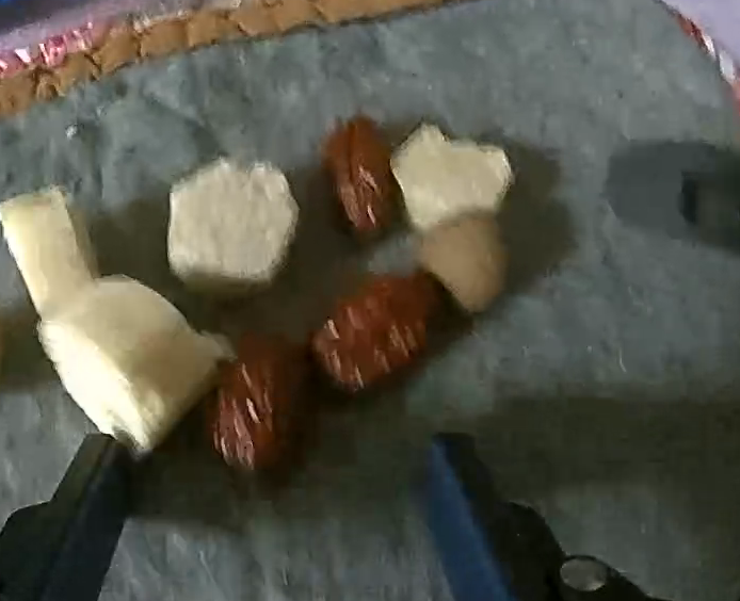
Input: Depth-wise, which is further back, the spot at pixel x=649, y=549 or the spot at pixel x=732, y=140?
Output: spot at pixel x=732, y=140
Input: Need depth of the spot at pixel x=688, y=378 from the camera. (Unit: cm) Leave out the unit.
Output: 14.6
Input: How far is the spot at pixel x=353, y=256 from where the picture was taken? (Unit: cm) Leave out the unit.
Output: 14.8
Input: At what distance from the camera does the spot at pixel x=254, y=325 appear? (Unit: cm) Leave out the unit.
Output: 13.6
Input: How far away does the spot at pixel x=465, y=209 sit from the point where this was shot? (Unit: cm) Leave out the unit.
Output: 14.2
